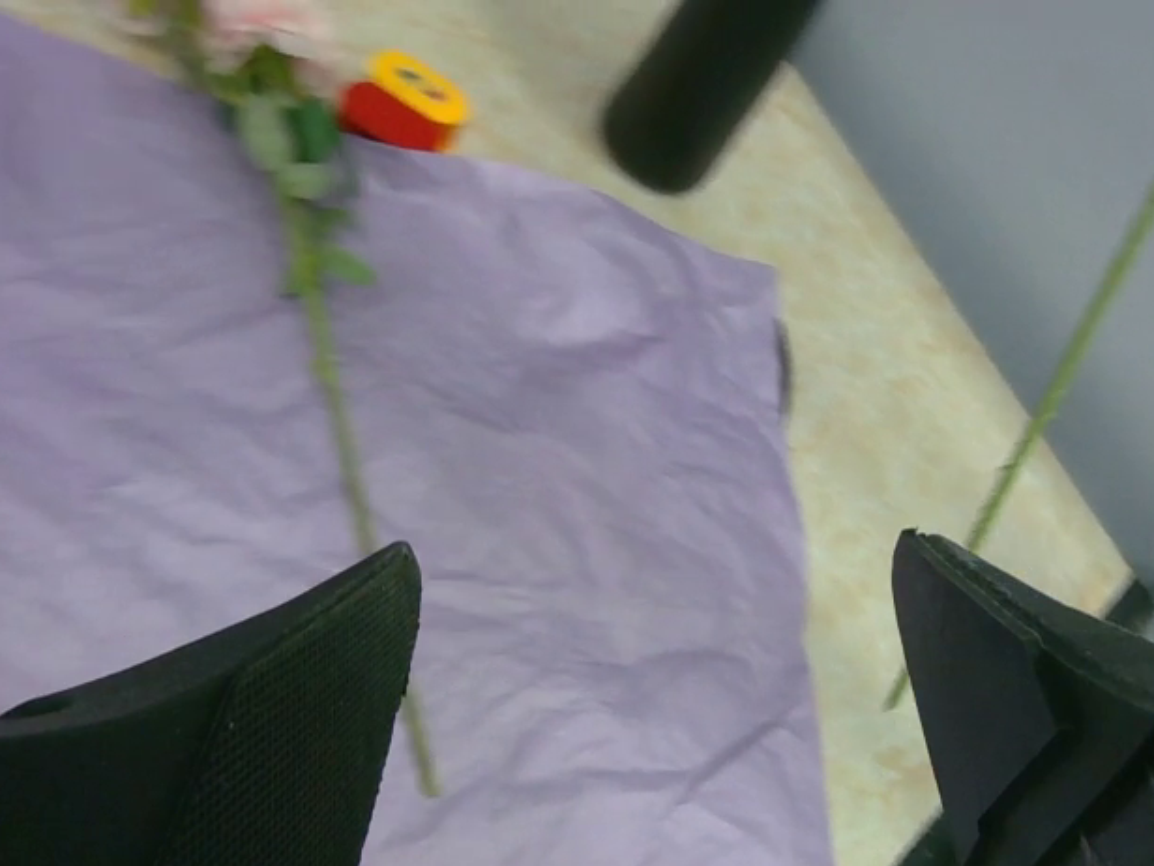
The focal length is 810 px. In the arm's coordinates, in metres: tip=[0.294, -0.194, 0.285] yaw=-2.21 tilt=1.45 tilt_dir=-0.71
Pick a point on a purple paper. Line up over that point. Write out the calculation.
Purple paper: at (105, 505)
Where the gripper would land: (371, 781)
Gap right in the picture ~ -0.129 m
Gap up in the picture ~ 0.095 m
Picture right, in the arm's axes = (cos(yaw), sin(yaw)) = (cos(-2.21), sin(-2.21)) = (-0.597, -0.803)
Picture up, in the arm's axes = (-sin(yaw), cos(yaw)) = (0.803, -0.597)
Move = gap right * picture right + gap up * picture up = -0.129 * (-0.597, -0.803) + 0.095 * (0.803, -0.597) = (0.153, 0.047) m
Target = tip + move = (0.294, -0.194) + (0.153, 0.047) = (0.447, -0.147) m
Distance to move = sqrt(0.153**2 + 0.047**2) = 0.160 m
Already lined up (within 0.02 m)? 0.160 >= 0.02, so no
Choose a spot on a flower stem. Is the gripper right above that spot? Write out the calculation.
Flower stem: at (298, 216)
Where the gripper would land: (371, 781)
Gap right in the picture ~ -0.095 m
Gap up in the picture ~ 0.266 m
Picture right, in the arm's axes = (cos(yaw), sin(yaw)) = (cos(-2.21), sin(-2.21)) = (-0.597, -0.803)
Picture up, in the arm's axes = (-sin(yaw), cos(yaw)) = (0.803, -0.597)
Move = gap right * picture right + gap up * picture up = -0.095 * (-0.597, -0.803) + 0.266 * (0.803, -0.597) = (0.270, -0.083) m
Target = tip + move = (0.294, -0.194) + (0.270, -0.083) = (0.564, -0.277) m
Distance to move = sqrt(0.270**2 + (-0.083)**2) = 0.282 m
Lined up (within 0.02 m)? 0.282 >= 0.02, so no
